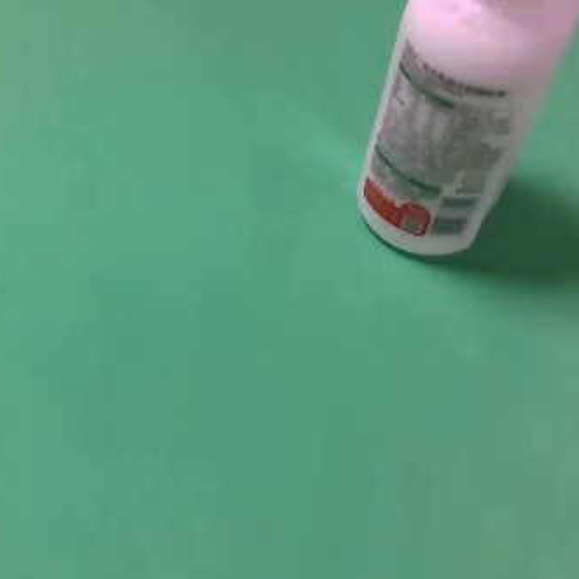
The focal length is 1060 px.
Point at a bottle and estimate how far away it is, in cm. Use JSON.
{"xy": [466, 84], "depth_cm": 33.6}
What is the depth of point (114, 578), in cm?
35.0
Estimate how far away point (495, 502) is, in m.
0.367
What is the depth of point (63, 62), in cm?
46.9
